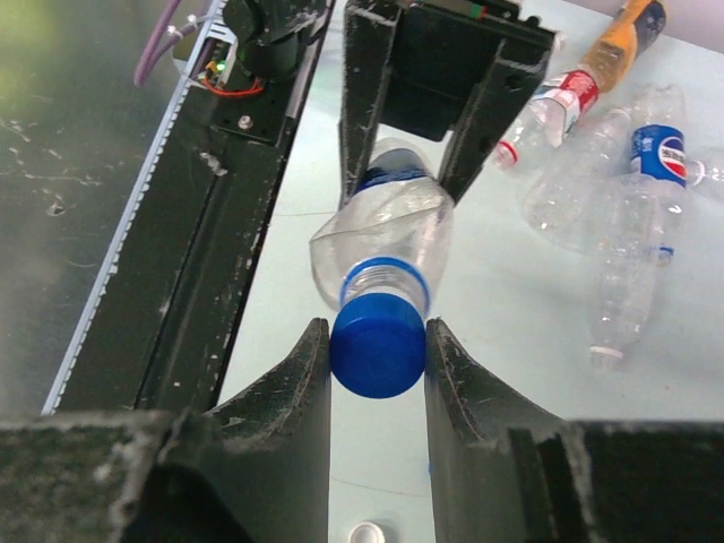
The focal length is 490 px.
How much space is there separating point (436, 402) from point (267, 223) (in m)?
0.42

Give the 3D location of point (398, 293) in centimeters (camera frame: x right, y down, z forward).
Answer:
(1.1, 0.7, 15.0)

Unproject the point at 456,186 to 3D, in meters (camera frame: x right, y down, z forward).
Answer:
(0.045, -0.041, 0.232)

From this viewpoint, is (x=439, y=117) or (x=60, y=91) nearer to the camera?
(x=439, y=117)

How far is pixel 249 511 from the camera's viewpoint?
0.06 m

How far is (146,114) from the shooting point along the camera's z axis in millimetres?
515

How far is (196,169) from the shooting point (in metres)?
0.50

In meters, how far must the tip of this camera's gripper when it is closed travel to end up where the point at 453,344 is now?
0.04

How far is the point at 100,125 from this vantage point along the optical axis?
50.3 cm

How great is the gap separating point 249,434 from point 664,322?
59.0cm

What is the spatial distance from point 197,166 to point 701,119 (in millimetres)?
665

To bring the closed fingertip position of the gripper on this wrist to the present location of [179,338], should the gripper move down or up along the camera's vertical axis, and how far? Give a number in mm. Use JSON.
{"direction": "down", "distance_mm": 43}

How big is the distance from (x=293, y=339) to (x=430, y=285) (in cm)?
29.9

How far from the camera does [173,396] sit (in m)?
0.43

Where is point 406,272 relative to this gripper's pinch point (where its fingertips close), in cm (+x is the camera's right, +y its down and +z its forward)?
(1.0, -1.8, 2.2)

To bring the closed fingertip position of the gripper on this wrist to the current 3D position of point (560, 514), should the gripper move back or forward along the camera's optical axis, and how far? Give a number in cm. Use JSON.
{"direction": "back", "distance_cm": 11.1}

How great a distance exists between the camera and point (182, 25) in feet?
1.83

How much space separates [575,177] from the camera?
1.796ft

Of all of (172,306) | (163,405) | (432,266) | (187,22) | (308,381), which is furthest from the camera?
(187,22)

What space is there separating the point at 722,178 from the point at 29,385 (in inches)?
30.98

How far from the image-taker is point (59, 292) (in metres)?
0.45

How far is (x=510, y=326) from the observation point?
1.658 ft

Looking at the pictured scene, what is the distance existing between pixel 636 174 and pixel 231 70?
0.48m

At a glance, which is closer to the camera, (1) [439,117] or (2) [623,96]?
(1) [439,117]

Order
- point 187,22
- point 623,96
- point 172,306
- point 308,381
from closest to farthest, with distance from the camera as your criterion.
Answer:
point 308,381 < point 172,306 < point 187,22 < point 623,96

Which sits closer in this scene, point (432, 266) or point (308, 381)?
point (308, 381)

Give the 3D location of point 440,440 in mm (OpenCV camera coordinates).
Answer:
(16, 33, 95)
